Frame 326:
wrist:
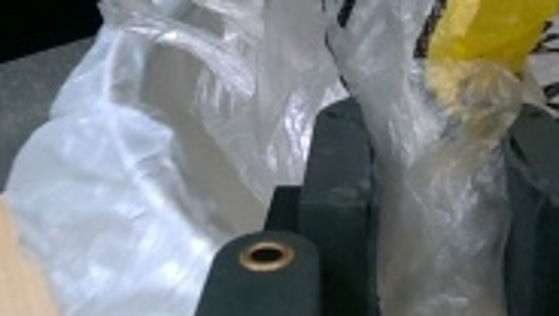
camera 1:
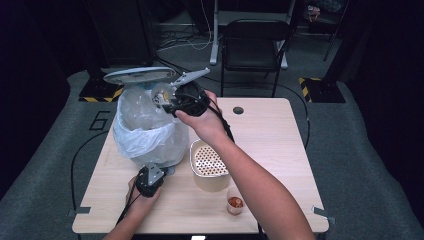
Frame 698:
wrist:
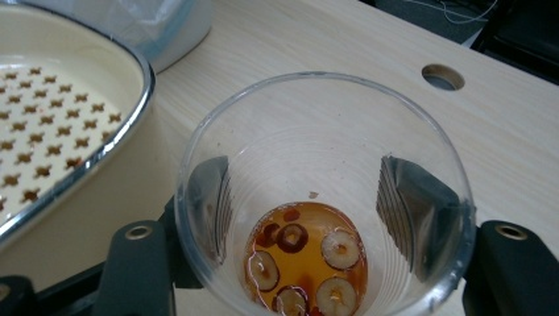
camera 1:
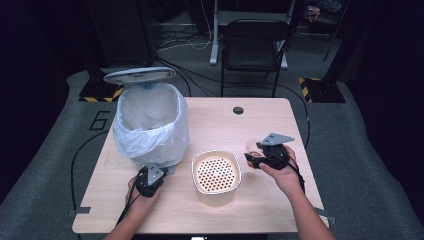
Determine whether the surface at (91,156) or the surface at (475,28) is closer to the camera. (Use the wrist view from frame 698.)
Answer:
surface at (91,156)
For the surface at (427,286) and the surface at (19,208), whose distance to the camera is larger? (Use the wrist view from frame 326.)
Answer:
surface at (19,208)
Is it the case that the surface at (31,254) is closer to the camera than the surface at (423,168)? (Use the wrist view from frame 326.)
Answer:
nope
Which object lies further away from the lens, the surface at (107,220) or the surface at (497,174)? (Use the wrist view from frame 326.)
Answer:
surface at (107,220)
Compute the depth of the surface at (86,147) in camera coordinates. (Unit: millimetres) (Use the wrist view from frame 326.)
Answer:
203
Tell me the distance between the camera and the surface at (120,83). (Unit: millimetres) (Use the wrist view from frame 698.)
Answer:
142
